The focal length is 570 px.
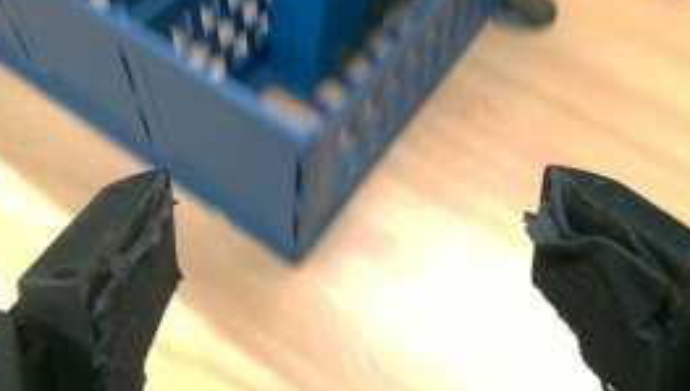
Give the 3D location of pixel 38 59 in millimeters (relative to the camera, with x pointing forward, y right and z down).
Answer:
(260, -147, -65)

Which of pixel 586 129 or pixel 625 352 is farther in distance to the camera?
pixel 586 129

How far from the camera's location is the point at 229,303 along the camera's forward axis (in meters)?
0.25

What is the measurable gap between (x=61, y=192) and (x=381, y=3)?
18.6 cm

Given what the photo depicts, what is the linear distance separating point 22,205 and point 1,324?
0.735ft

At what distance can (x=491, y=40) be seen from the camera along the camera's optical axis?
34.1 cm

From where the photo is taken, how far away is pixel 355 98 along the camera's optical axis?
7.67 inches

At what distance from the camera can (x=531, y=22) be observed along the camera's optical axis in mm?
352

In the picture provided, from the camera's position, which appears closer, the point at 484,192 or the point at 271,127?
the point at 271,127

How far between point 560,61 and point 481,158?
91 mm

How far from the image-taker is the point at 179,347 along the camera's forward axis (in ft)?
0.77

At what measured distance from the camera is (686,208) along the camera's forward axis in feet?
0.97

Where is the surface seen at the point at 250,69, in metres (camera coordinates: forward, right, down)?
(0.308, -0.052, -0.069)

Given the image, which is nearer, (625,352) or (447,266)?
(625,352)

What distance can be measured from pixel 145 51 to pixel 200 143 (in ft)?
0.14

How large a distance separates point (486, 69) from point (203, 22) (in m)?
0.16

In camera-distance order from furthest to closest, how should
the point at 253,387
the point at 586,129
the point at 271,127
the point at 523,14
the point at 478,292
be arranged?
the point at 523,14 → the point at 586,129 → the point at 478,292 → the point at 253,387 → the point at 271,127

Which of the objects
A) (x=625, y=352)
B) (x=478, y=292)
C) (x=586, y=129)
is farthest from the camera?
(x=586, y=129)

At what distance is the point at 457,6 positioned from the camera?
25.1cm

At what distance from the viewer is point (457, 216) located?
11.01 inches

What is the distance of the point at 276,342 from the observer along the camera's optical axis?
0.791 ft

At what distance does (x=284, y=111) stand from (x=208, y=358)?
0.13m

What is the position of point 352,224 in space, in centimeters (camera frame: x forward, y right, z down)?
(27.2, 0.3, 1.3)
